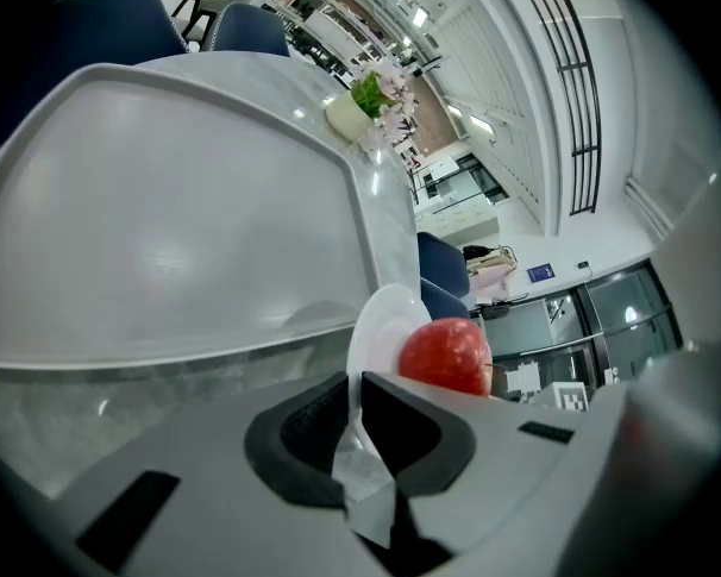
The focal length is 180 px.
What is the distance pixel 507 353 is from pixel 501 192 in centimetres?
426.1

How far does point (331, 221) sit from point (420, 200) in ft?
19.440

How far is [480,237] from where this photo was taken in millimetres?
3546

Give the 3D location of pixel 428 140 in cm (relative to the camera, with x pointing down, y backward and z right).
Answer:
(-528.4, -518.1, 249.2)

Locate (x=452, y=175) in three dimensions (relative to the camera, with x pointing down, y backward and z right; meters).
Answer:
(-3.634, -4.903, 2.991)

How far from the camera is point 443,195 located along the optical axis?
4.442 metres

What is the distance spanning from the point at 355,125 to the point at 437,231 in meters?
4.097

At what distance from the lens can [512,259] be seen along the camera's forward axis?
254.4 centimetres

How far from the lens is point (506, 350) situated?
2.630 metres

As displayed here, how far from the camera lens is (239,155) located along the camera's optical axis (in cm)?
13.4

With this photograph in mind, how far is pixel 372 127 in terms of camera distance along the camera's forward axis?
32.4 centimetres

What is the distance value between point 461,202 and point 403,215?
4.385 metres

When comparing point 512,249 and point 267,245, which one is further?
point 512,249

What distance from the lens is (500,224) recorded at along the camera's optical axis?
11.057 ft

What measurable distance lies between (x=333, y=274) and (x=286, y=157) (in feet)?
0.518

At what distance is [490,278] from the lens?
9.107 feet

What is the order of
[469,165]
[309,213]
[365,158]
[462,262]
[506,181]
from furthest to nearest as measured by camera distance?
[469,165]
[506,181]
[462,262]
[365,158]
[309,213]

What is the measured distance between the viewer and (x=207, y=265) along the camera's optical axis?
103 millimetres

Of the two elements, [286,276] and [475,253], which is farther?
[475,253]

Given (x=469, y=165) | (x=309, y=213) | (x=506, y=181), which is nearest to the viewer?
(x=309, y=213)

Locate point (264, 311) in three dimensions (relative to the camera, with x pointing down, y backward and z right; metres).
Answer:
(0.018, -0.131, -0.075)

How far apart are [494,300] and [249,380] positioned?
127.29 inches

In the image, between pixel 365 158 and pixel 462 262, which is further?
pixel 462 262
